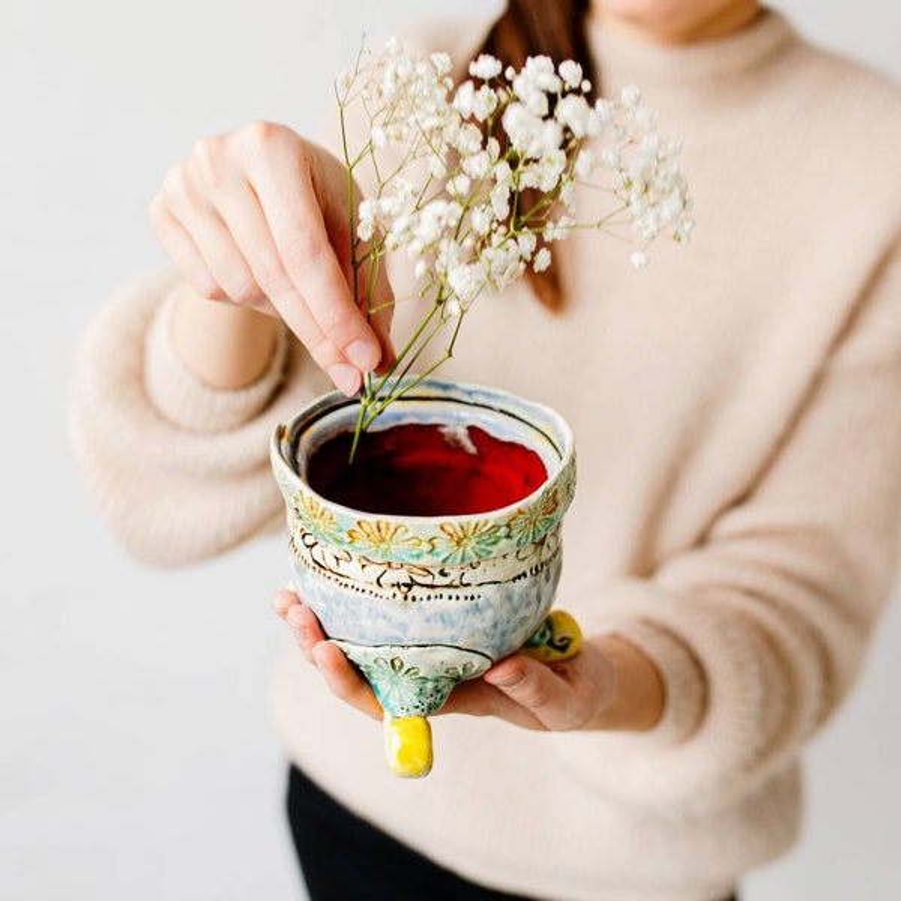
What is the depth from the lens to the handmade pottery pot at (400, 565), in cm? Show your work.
Edges: (425, 381), (425, 776)
Actual size across the line of sight ~ 18.1 cm
Size in the image = 776 - 381 = 395 px
Focal length ~ 1100 px
Distance from the camera = focal length * actual size / size in the image = 1100 * 18.1 / 395 = 50.4 cm
